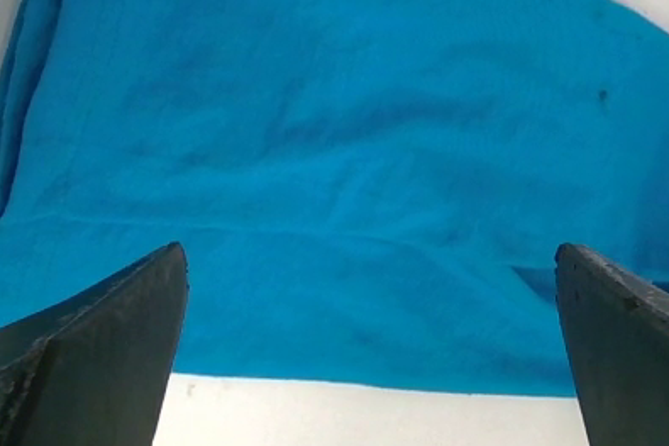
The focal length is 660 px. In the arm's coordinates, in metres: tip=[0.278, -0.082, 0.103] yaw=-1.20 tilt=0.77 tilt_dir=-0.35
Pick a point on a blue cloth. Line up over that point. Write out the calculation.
Blue cloth: at (285, 65)
Spot straight below the gripper: (225, 161)
Offset right in the image ≈ 0.024 m
Offset up in the image ≈ 0.030 m
Image right, in the arm's axes = (cos(yaw), sin(yaw)) = (cos(-1.20), sin(-1.20)) = (0.362, -0.932)
Image up, in the arm's axes = (-sin(yaw), cos(yaw)) = (0.932, 0.362)
Move = offset right × image right + offset up × image up = 0.024 × (0.362, -0.932) + 0.030 × (0.932, 0.362) = (0.037, -0.012) m
New position = tip + move = (0.278, -0.082) + (0.037, -0.012) = (0.315, -0.094) m
Distance to move = √(0.037² + (-0.012)²) = 0.039 m
Lined up already (within 0.02 m)? 0.039 ≥ 0.02, so no
